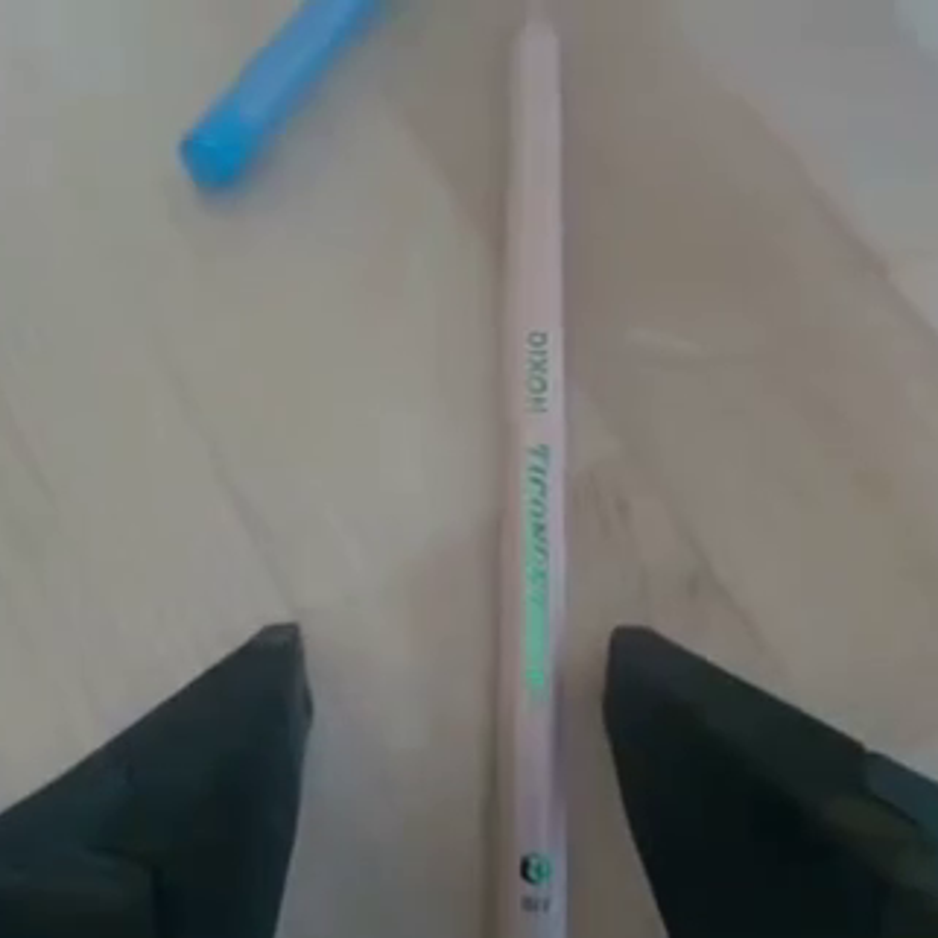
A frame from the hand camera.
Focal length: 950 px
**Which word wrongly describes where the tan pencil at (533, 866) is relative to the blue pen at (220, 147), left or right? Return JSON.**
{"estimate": "left"}

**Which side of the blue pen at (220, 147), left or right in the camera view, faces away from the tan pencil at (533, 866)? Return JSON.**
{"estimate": "left"}

